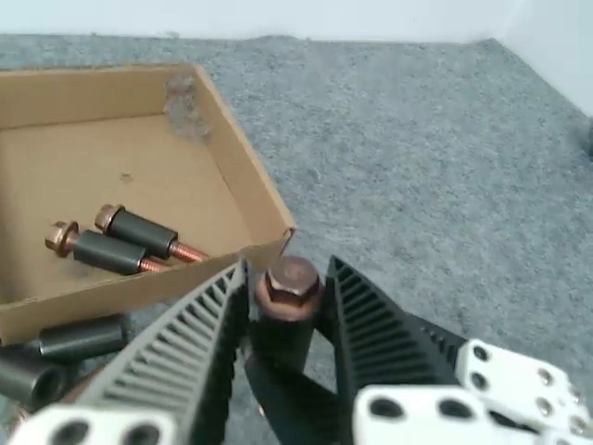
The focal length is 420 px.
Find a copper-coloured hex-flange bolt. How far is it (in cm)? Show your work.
Pixel: (118, 222)
Endpoints: (146, 248), (158, 224)
Span in pixels = √((158 - 146)² + (248 - 224)²) = 27 px
Real span ≈ 1.5 cm
Distance = focal length × real span / span in pixels = 420 × 1.5 / 27 = 23.3 cm
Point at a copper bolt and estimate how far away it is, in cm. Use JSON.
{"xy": [289, 291], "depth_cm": 10.4}
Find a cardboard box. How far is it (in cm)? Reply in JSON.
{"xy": [89, 141], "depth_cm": 28.1}
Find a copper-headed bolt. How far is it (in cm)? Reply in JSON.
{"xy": [62, 238], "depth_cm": 21.1}
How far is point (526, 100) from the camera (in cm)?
50.9
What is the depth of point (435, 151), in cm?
38.5
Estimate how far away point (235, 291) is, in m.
0.110
